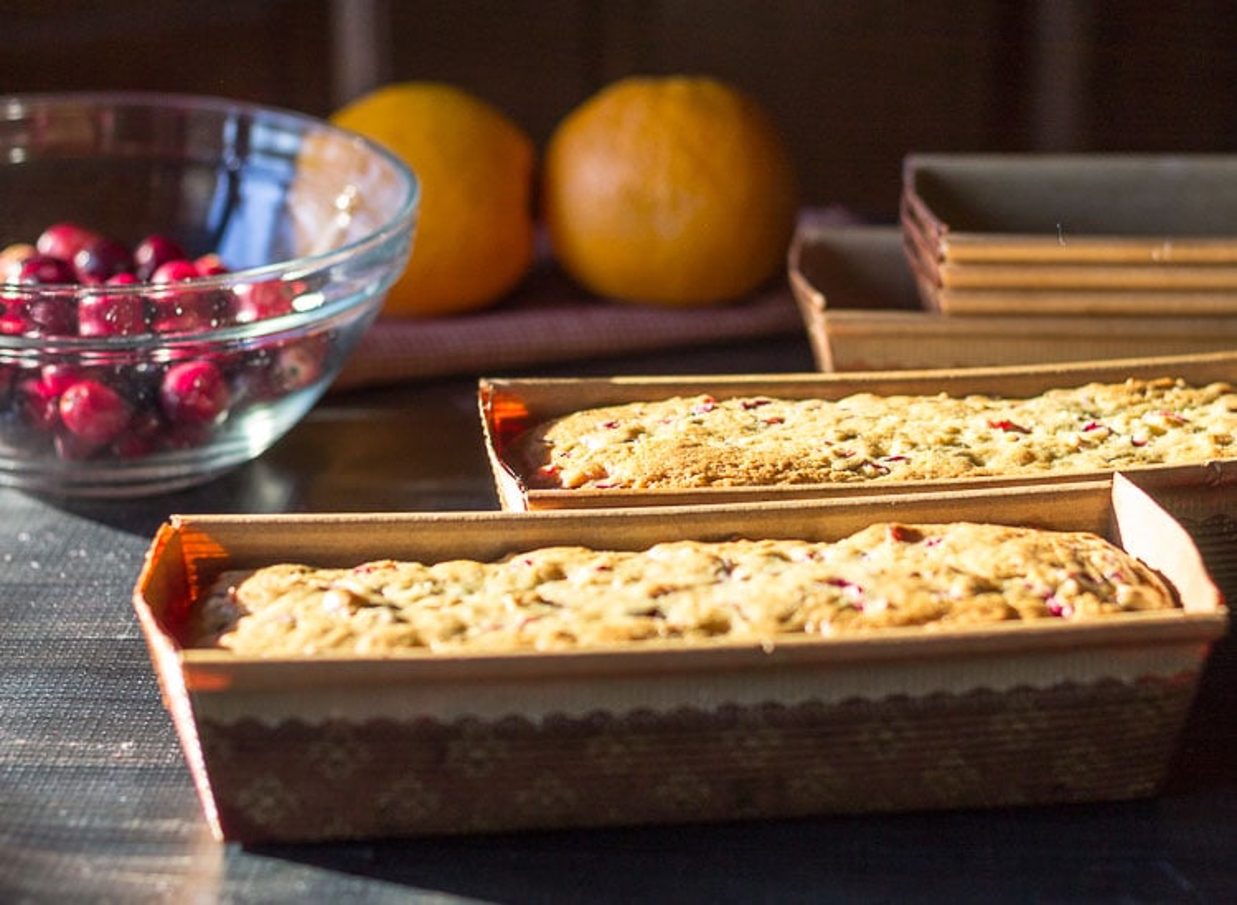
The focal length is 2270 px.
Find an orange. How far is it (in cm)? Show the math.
Location: (670, 192)
Edges: (541, 178), (795, 205)
Apparent span = sqrt((795 - 541)**2 + (205 - 178)**2) = 255 px
Actual span ~ 7.5 cm
Distance from the camera = focal length * actual span / apparent span = 2270 * 7.5 / 255 = 66.8 cm
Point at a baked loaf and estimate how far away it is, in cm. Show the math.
Location: (678, 595)
Edges: (197, 615), (1153, 576)
Apparent span = sqrt((1153 - 197)**2 + (615 - 576)**2) = 957 px
Actual span ~ 20.2 cm
Distance from the camera = focal length * actual span / apparent span = 2270 * 20.2 / 957 = 47.9 cm
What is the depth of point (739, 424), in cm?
54.9
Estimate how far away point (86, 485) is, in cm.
58.6
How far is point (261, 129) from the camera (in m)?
0.67
